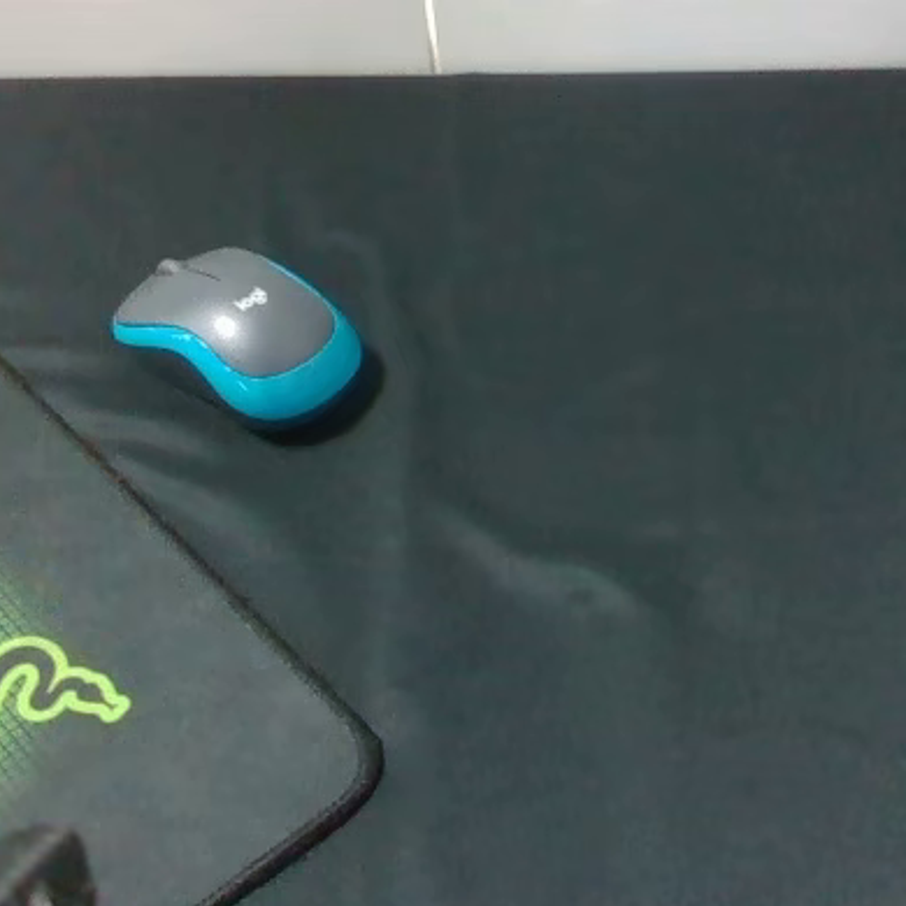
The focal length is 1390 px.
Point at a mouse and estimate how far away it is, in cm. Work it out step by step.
Pixel: (265, 347)
Opposite edges: (153, 272), (341, 397)
Apparent size = √((341 − 153)² + (397 − 272)²) = 226 px
Physical size ≈ 8.1 cm
Distance from the camera = focal length × physical size / apparent size = 1390 × 8.1 / 226 = 49.8 cm
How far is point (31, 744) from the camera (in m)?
0.409
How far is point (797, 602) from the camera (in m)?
0.434
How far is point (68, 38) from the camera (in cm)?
62.1
